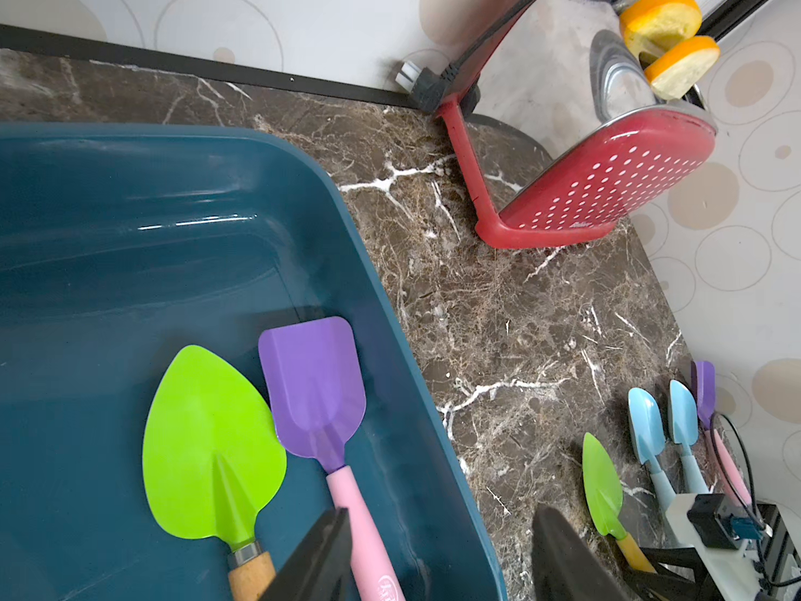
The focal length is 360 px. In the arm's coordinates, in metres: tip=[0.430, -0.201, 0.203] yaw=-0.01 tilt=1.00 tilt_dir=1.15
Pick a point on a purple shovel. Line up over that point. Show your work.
Purple shovel: at (309, 352)
Spot straight below the gripper: (290, 503)
Error right in the picture ≈ -0.006 m (measured parallel to the ground, though from here the point appears right of the landing spot)
Error up in the picture ≈ 0.092 m
Picture right, in the arm's axes = (cos(yaw), sin(yaw)) = (cos(-0.01), sin(-0.01)) = (1.000, -0.010)
Picture up, in the arm's axes = (-sin(yaw), cos(yaw)) = (0.010, 1.000)
Move = error right · picture right + error up · picture up = -0.006 · (1.000, -0.010) + 0.092 · (0.010, 1.000) = (-0.005, 0.092) m
New position = tip + move = (0.430, -0.201) + (-0.005, 0.092) = (0.425, -0.109) m
Distance to move = √((-0.005)² + 0.092²) = 0.092 m
Lined up before moving (within 0.02 m)? 0.092 ≥ 0.02, so no
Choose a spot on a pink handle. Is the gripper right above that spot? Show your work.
Pink handle: at (381, 593)
Spot straight below the gripper: (290, 503)
Error right in the picture ≈ 0.055 m
Error up in the picture ≈ -0.048 m
Picture right, in the arm's axes = (cos(yaw), sin(yaw)) = (cos(-0.01), sin(-0.01)) = (1.000, -0.010)
Picture up, in the arm's axes = (-sin(yaw), cos(yaw)) = (0.010, 1.000)
Move = error right · picture right + error up · picture up = 0.055 · (1.000, -0.010) + (-0.048) · (0.010, 1.000) = (0.055, -0.049) m
New position = tip + move = (0.430, -0.201) + (0.055, -0.049) = (0.485, -0.250) m
Distance to move = √(0.055² + (-0.049)²) = 0.074 m
Lined up (within 0.02 m)? 0.074 ≥ 0.02, so no
